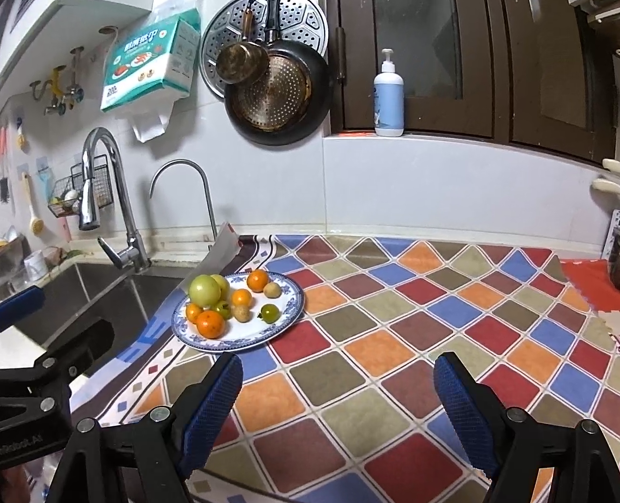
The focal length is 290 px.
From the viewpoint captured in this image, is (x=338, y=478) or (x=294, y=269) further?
(x=294, y=269)

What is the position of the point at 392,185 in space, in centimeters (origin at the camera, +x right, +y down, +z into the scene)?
(16.3, -13.4, 55.7)

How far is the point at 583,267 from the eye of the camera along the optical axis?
1.463 feet

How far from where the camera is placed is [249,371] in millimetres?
329

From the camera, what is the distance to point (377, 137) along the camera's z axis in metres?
0.530

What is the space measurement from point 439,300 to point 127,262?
2.320 feet

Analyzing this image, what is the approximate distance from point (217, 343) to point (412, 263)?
0.393 m

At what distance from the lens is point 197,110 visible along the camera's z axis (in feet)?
1.902

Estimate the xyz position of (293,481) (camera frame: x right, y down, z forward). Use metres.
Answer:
(-0.020, 0.200, 0.194)

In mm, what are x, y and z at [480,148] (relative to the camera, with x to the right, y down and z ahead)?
(331, -213, 475)

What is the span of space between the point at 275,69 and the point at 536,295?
642 mm

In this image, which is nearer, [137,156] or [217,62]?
[217,62]

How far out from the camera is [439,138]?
1.701 ft

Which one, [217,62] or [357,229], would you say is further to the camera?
[357,229]

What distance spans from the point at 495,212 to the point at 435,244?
6.18 inches

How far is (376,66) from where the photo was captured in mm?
521

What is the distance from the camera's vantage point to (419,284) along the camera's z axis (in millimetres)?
485

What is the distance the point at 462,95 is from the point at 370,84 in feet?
0.667

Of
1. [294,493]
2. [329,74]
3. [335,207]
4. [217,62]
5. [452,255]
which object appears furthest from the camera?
[335,207]

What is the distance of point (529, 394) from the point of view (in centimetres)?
23.2

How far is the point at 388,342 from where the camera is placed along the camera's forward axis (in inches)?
14.06

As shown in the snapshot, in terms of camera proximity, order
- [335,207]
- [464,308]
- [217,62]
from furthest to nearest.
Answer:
[335,207], [217,62], [464,308]

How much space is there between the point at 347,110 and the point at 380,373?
0.527 m
